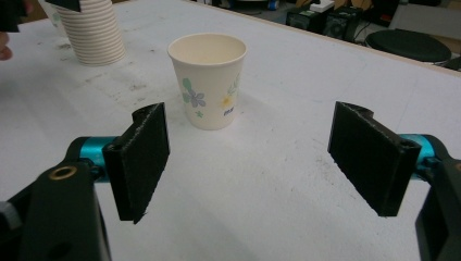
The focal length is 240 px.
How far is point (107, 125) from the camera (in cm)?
25.7
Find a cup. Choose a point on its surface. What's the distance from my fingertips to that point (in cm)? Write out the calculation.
Where the fingertips would meet: at (248, 144), depth ~ 11.2 cm
Cup: at (207, 54), depth ~ 25.1 cm
Ahead = object depth - fingertip depth = 25.1 - 11.2 = 13.9 cm
Right of the fingertips ~ -3.3 cm
Down from the fingertips ~ -8.6 cm
Straight-line distance = sqrt(ahead**2 + right**2 + down**2) = sqrt(13.9**2 + (-3.3)**2 + (-8.6)**2) = 16.7 cm
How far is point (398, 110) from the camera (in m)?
0.28
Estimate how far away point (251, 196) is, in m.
0.19
